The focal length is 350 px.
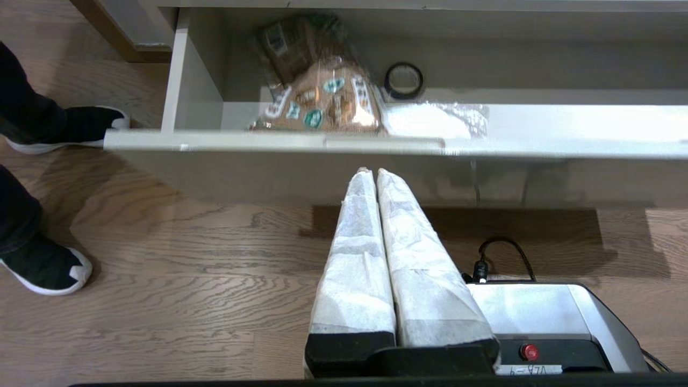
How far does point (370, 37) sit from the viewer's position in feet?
2.016

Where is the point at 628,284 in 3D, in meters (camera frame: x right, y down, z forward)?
(0.747, 0.225, 0.911)

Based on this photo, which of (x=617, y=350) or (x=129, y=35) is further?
(x=129, y=35)

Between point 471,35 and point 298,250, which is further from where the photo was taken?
point 298,250

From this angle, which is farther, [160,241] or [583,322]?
[160,241]

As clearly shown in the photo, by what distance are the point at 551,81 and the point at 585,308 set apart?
1.404 feet

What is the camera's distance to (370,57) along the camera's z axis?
0.620 metres

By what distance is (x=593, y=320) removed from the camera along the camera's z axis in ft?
2.145

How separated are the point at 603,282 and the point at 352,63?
2.894ft

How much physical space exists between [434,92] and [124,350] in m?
0.932

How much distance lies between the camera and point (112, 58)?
3.534 ft

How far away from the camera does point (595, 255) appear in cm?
93.1

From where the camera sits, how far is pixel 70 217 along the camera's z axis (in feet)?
3.090

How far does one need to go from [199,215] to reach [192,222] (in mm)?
25

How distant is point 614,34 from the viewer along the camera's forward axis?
597 millimetres

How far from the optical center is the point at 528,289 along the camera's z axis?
66.6 cm

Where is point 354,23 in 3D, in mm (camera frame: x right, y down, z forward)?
(16, -291, 577)

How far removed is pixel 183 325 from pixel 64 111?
673mm

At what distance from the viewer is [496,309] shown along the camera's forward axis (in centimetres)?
65.7

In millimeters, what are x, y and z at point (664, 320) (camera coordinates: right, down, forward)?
(817, 311, 888)

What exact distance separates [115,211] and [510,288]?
992 millimetres
